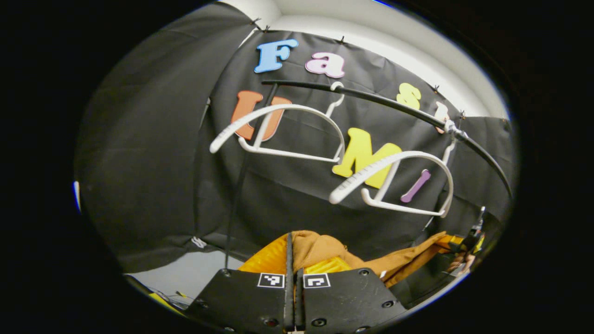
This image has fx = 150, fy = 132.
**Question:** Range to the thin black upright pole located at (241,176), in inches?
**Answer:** 14.0 inches

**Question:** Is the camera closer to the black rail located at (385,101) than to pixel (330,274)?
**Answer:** No

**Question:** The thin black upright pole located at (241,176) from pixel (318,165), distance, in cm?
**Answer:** 36.1 centimeters

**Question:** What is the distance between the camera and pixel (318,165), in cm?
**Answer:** 63.0 centimeters

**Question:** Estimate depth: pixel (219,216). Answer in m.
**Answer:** 0.746 meters

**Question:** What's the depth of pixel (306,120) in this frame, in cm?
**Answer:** 62.1 centimeters

